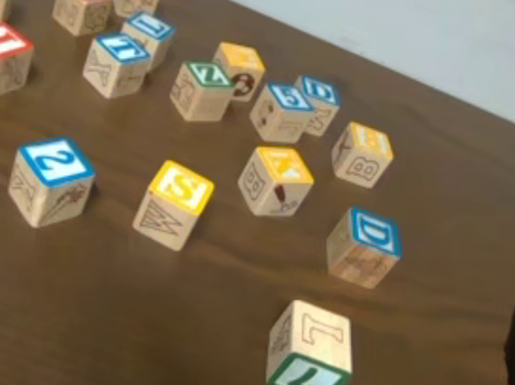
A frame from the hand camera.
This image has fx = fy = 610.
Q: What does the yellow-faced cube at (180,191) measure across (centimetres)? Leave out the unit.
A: 2.8
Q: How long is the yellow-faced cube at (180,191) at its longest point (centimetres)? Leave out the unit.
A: 4.1
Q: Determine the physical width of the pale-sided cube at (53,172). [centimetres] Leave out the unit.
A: 4.5
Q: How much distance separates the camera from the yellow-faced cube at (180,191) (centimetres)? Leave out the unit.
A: 31.9
